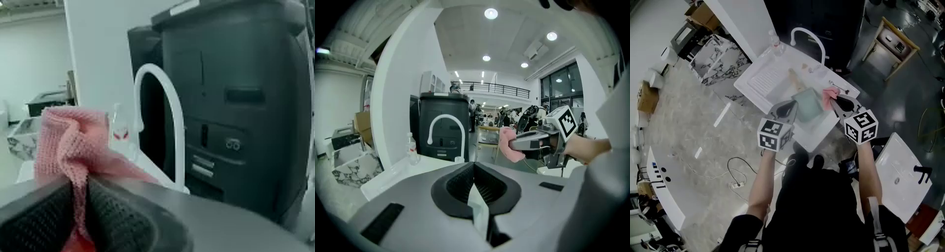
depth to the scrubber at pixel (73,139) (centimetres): 9.6
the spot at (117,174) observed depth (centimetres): 11.3
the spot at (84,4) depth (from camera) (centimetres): 59.4
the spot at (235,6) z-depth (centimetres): 52.0
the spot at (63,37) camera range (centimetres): 339.1
